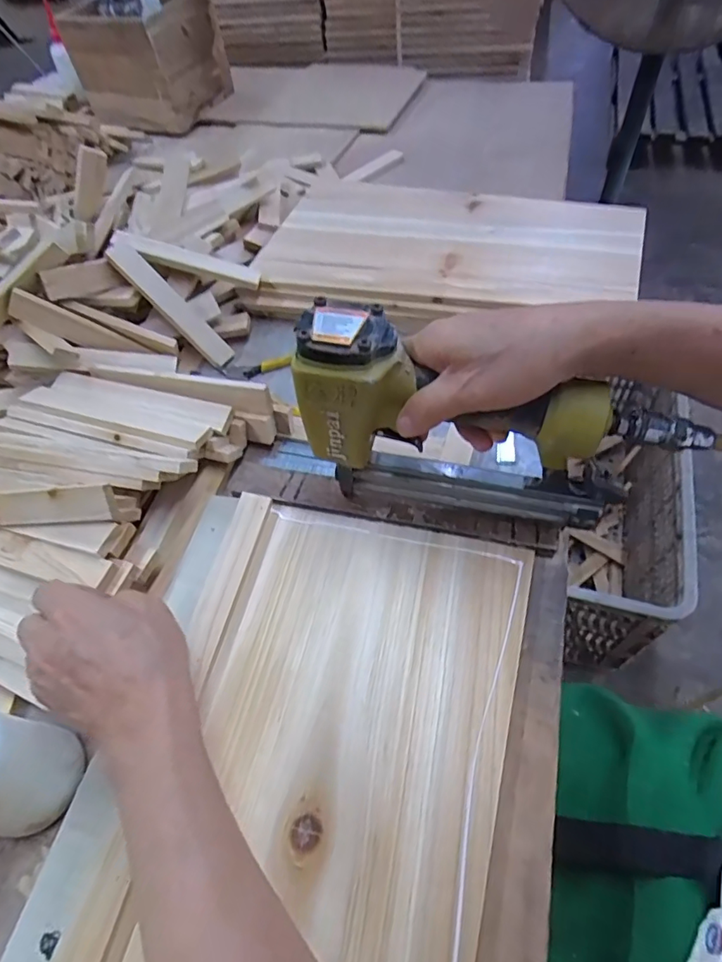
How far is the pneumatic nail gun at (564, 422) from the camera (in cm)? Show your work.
Edges: (299, 320), (721, 449)
Real span ≈ 30.1 cm
Apparent span = sqrt((721 - 299)^2 + (449 - 320)^2) = 441 px
Focal length ≈ 510 px
Distance from the camera = focal length * real span / apparent span = 510 * 30.1 / 441 = 34.8 cm
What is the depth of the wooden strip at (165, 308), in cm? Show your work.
Edges: (110, 244), (228, 364)
Real span ≈ 18.2 cm
Apparent span = sqrt((228 - 110)^2 + (364 - 244)^2) = 168 px
Distance from the camera = focal length * real span / apparent span = 510 * 18.2 / 168 = 55.2 cm
